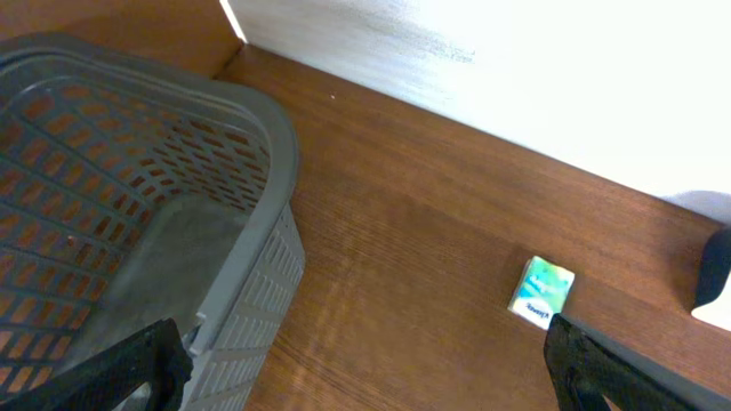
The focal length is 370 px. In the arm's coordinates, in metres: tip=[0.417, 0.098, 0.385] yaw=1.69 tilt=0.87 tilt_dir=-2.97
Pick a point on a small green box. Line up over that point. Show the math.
Small green box: pixel (539, 292)
Spot straight below the gripper: (384, 360)
Gap right in the image: about 0.192 m
Gap up in the image: about 0.078 m
Image right, in the arm's axes = (cos(yaw), sin(yaw)) = (cos(1.69), sin(1.69)) = (-0.119, 0.993)
Image up, in the arm's axes = (-sin(yaw), cos(yaw)) = (-0.993, -0.119)
Move = gap right * image right + gap up * image up = 0.192 * (-0.119, 0.993) + 0.078 * (-0.993, -0.119) = (-0.100, 0.181) m
Goal = tip + move = (0.417, 0.098) + (-0.100, 0.181) = (0.317, 0.279) m
Length of the move = sqrt((-0.100)^2 + 0.181^2) = 0.207 m
Lined up already (within 0.02 m)? 0.207 >= 0.02, so no
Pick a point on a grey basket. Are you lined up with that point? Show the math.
Grey basket: pixel (230, 127)
Spot straight below the gripper: (384, 360)
Gap right in the image: about -0.117 m
Gap up in the image: about 0.166 m
Image right, in the arm's axes = (cos(yaw), sin(yaw)) = (cos(1.69), sin(1.69)) = (-0.119, 0.993)
Image up, in the arm's axes = (-sin(yaw), cos(yaw)) = (-0.993, -0.119)
Move = gap right * image right + gap up * image up = -0.117 * (-0.119, 0.993) + 0.166 * (-0.993, -0.119) = (-0.151, -0.136) m
Goal = tip + move = (0.417, 0.098) + (-0.151, -0.136) = (0.266, -0.038) m
Length of the move = sqrt((-0.151)^2 + (-0.136)^2) = 0.203 m
Lined up (within 0.02 m)? 0.203 >= 0.02, so no
